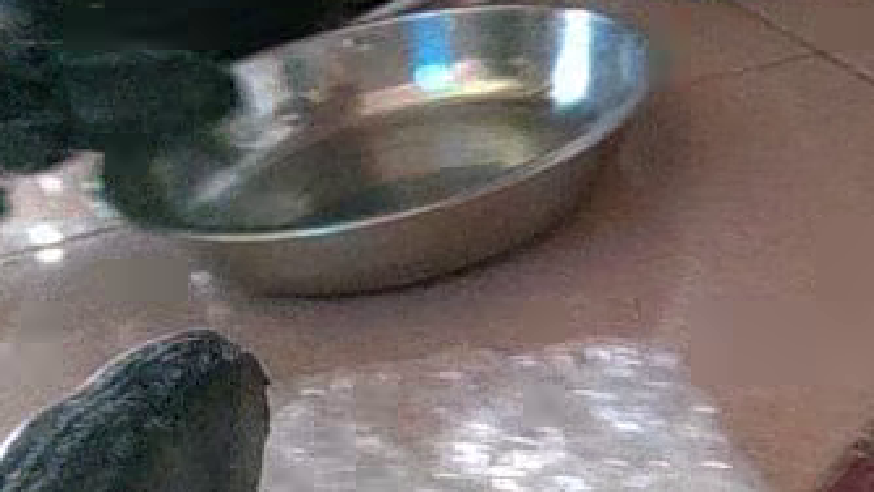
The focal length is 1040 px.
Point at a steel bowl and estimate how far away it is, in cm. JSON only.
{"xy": [427, 140], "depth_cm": 35.1}
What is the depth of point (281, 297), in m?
0.284
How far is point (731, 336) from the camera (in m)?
0.233
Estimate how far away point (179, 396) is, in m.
0.081
